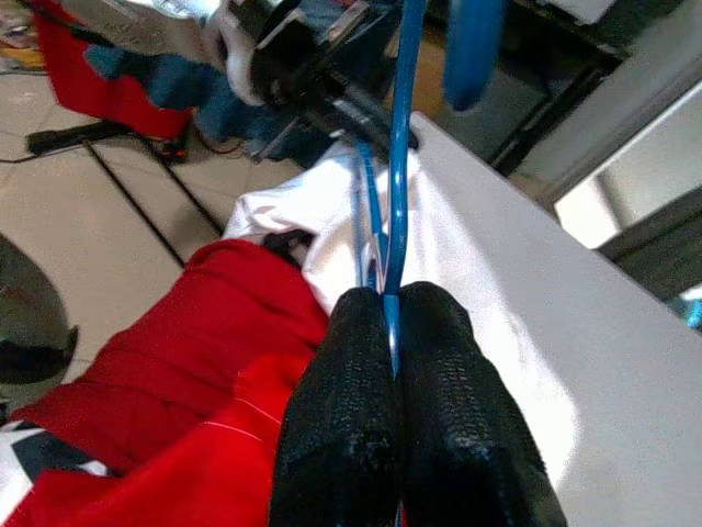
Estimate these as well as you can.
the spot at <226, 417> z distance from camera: 21 centimeters
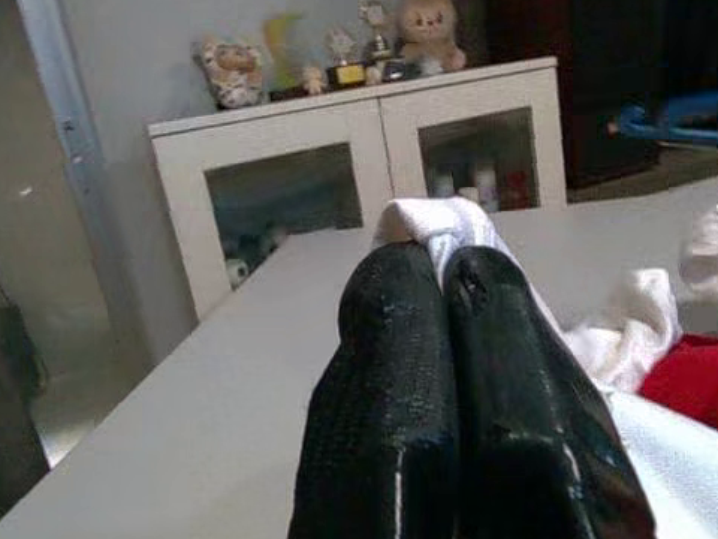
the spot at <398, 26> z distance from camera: 134 centimeters
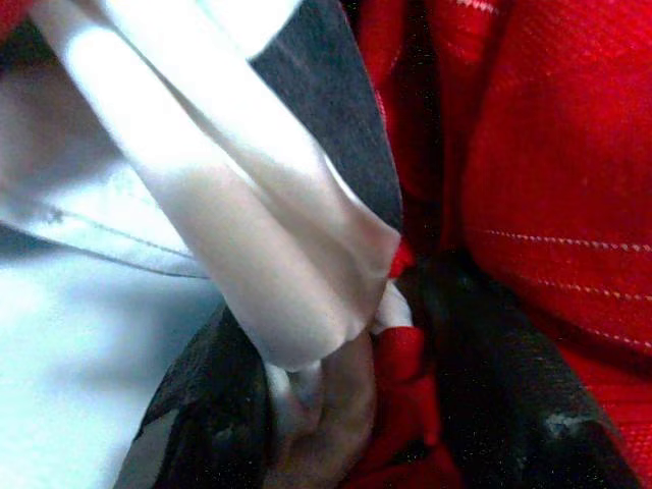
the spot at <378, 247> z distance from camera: 8 centimeters
